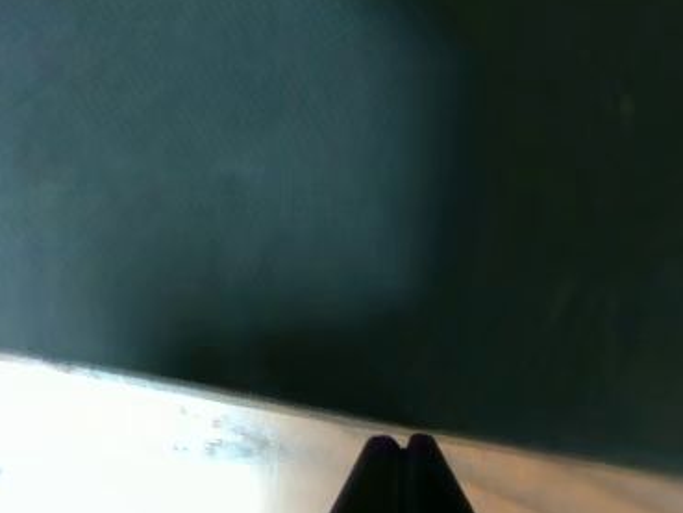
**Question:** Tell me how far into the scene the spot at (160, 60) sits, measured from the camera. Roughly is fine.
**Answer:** 15 centimetres

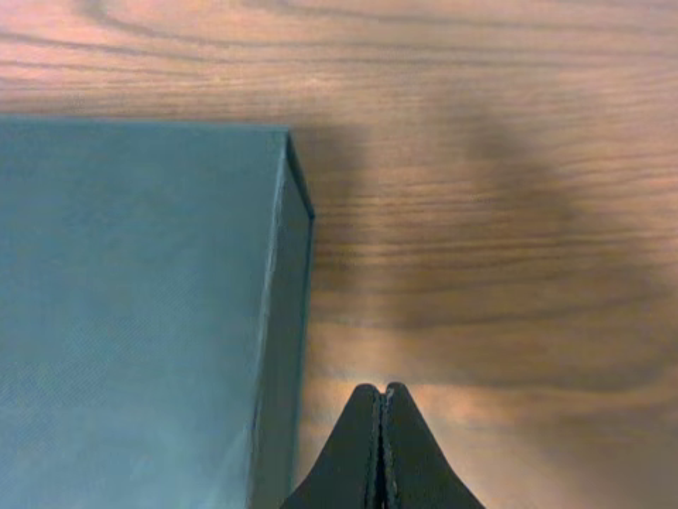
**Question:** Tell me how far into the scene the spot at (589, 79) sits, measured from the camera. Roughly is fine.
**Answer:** 25 centimetres

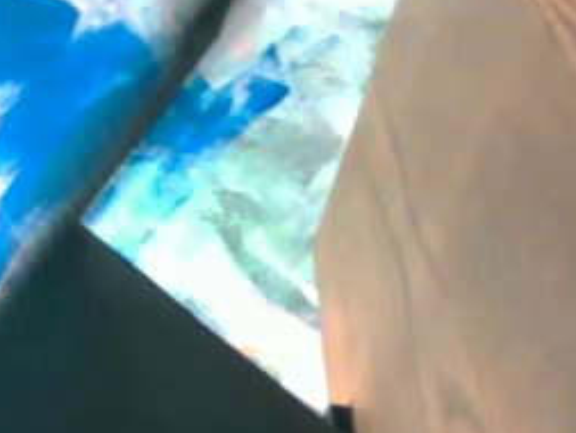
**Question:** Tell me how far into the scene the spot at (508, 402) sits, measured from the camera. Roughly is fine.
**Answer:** 41 centimetres

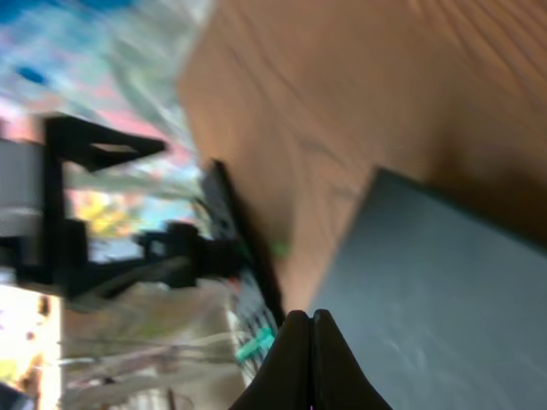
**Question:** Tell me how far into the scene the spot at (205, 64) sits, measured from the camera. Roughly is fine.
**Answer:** 80 centimetres

